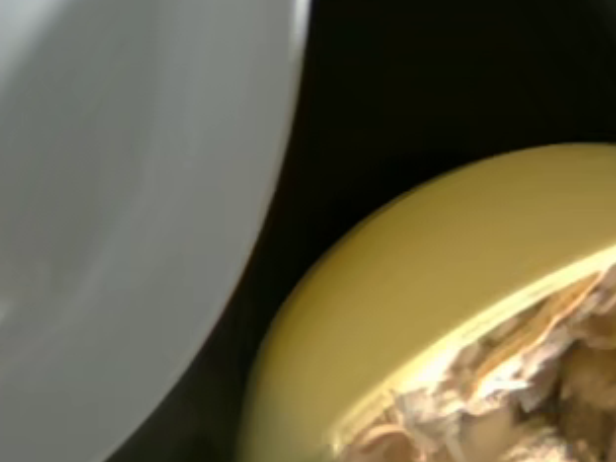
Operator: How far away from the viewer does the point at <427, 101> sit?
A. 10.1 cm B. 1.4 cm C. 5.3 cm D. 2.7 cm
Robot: A.
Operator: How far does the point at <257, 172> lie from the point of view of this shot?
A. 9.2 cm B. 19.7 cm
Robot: A.
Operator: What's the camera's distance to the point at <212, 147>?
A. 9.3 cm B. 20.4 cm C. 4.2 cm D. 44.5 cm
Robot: A.
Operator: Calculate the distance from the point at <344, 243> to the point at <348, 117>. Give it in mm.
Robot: 20 mm
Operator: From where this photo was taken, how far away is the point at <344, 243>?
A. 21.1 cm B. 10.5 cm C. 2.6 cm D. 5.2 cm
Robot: B.
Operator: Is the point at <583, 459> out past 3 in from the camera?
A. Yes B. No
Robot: A.
